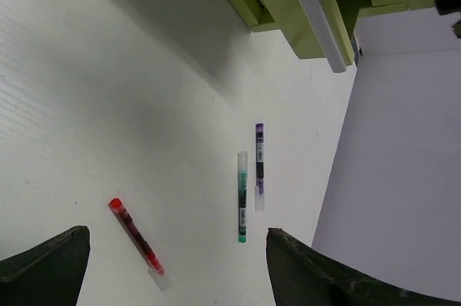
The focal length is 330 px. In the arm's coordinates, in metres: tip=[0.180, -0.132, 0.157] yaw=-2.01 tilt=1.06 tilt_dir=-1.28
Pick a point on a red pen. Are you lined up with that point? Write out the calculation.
Red pen: at (137, 242)
Spot straight below the gripper: (19, 189)
Error right in the picture ≈ 0.107 m
Error up in the picture ≈ -0.076 m
Picture right, in the arm's axes = (cos(yaw), sin(yaw)) = (cos(-2.01), sin(-2.01)) = (-0.425, -0.905)
Picture up, in the arm's axes = (-sin(yaw), cos(yaw)) = (0.905, -0.425)
Move = error right × picture right + error up × picture up = 0.107 × (-0.425, -0.905) + (-0.076) × (0.905, -0.425) = (-0.114, -0.065) m
Target = tip + move = (0.180, -0.132) + (-0.114, -0.065) = (0.066, -0.197) m
Length of the move = √((-0.114)² + (-0.065)²) = 0.131 m
Lined up (within 0.02 m)? 0.131 ≥ 0.02, so no
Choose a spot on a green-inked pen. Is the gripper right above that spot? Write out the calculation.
Green-inked pen: at (243, 197)
Spot straight below the gripper: (19, 189)
Error right in the picture ≈ 0.310 m
Error up in the picture ≈ -0.069 m
Picture right, in the arm's axes = (cos(yaw), sin(yaw)) = (cos(-2.01), sin(-2.01)) = (-0.425, -0.905)
Picture up, in the arm's axes = (-sin(yaw), cos(yaw)) = (0.905, -0.425)
Move = error right × picture right + error up × picture up = 0.310 × (-0.425, -0.905) + (-0.069) × (0.905, -0.425) = (-0.194, -0.251) m
Target = tip + move = (0.180, -0.132) + (-0.194, -0.251) = (-0.014, -0.383) m
Length of the move = √((-0.194)² + (-0.251)²) = 0.317 m
Lined up (within 0.02 m)? 0.317 ≥ 0.02, so no
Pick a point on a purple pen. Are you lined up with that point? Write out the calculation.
Purple pen: at (259, 165)
Spot straight below the gripper: (19, 189)
Error right in the picture ≈ 0.356 m
Error up in the picture ≈ -0.028 m (measured parallel to the ground, though from here the point appears above the landing spot)
Picture right, in the arm's axes = (cos(yaw), sin(yaw)) = (cos(-2.01), sin(-2.01)) = (-0.425, -0.905)
Picture up, in the arm's axes = (-sin(yaw), cos(yaw)) = (0.905, -0.425)
Move = error right × picture right + error up × picture up = 0.356 × (-0.425, -0.905) + (-0.028) × (0.905, -0.425) = (-0.177, -0.310) m
Target = tip + move = (0.180, -0.132) + (-0.177, -0.310) = (0.003, -0.442) m
Length of the move = √((-0.177)² + (-0.310)²) = 0.357 m
Lined up (within 0.02 m)? 0.357 ≥ 0.02, so no
